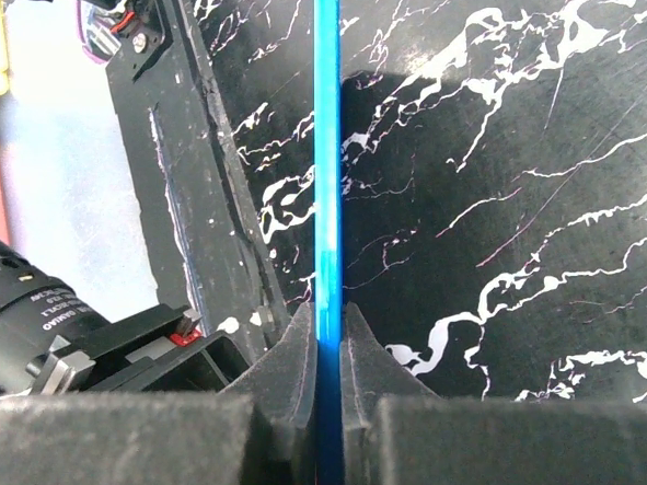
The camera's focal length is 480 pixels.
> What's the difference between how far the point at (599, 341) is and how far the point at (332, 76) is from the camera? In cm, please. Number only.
10
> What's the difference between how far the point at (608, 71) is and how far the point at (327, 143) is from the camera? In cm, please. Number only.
11
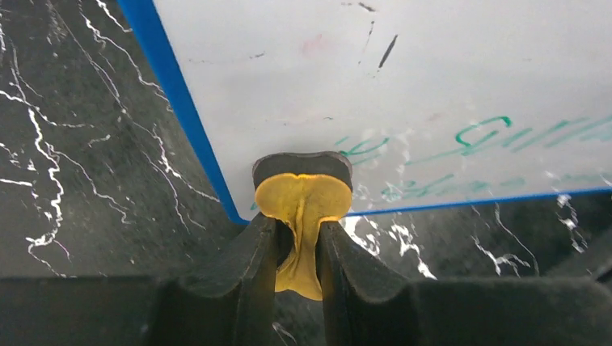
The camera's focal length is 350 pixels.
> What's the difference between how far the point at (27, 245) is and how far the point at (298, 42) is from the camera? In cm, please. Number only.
10
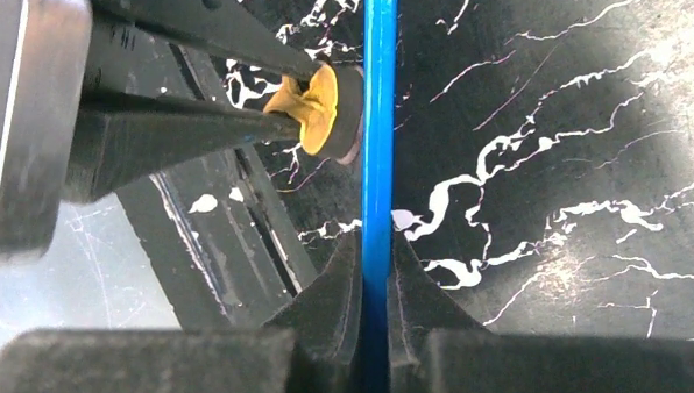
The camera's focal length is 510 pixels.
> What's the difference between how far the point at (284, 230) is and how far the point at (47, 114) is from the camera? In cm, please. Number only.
29
